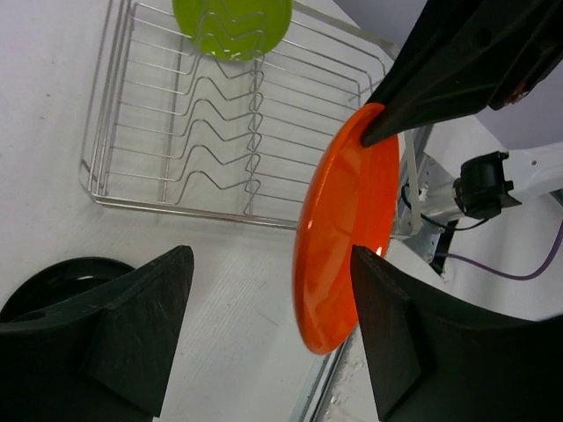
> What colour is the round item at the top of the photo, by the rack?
It is green.
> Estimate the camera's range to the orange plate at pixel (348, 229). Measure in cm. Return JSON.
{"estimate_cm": 23.3}
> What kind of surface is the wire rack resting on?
A light-coloured tabletop
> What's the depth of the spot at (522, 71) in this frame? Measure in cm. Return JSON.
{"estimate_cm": 17.7}
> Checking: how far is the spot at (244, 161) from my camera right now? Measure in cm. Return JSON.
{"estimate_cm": 48.0}
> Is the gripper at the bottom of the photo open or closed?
Open, with its fingers apart
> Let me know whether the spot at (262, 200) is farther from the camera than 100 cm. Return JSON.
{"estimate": false}
